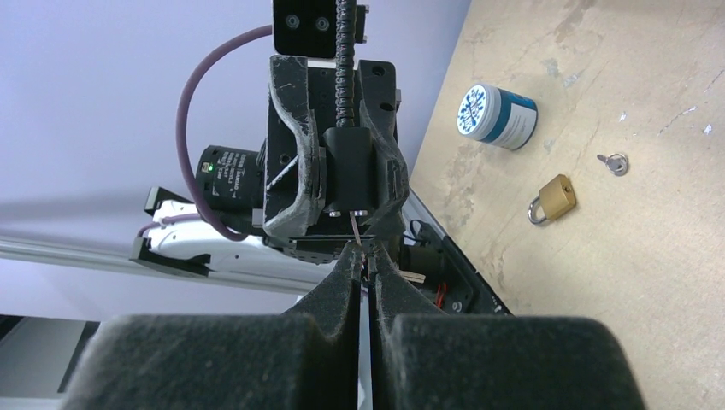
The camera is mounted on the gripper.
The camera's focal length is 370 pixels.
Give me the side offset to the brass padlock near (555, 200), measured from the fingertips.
Around 185 mm to the right.
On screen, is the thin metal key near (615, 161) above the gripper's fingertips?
Yes.
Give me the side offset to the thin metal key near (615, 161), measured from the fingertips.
Around 216 mm to the right.
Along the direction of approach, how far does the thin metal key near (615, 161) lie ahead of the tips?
153 mm or so.
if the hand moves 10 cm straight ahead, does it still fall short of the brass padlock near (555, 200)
yes
